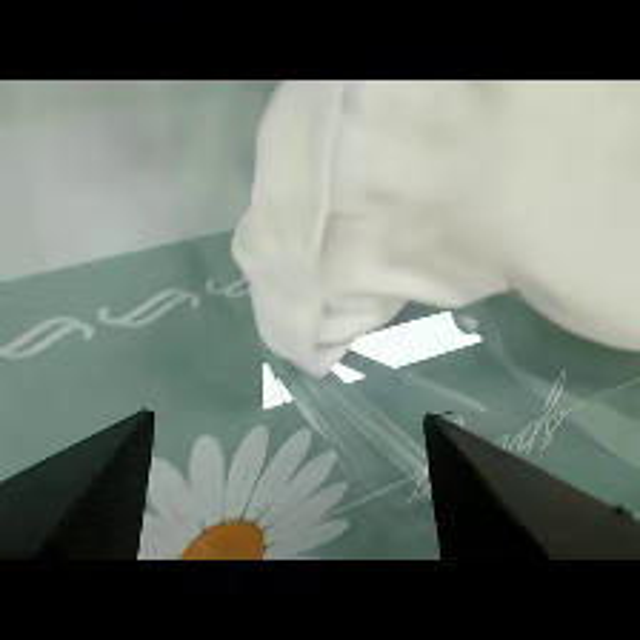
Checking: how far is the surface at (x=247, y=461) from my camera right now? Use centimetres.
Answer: 26 cm
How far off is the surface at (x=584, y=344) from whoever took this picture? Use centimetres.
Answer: 34 cm
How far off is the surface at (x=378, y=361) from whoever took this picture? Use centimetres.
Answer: 28 cm
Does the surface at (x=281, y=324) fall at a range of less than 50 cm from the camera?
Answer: yes
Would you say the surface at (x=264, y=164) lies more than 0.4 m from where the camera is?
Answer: no
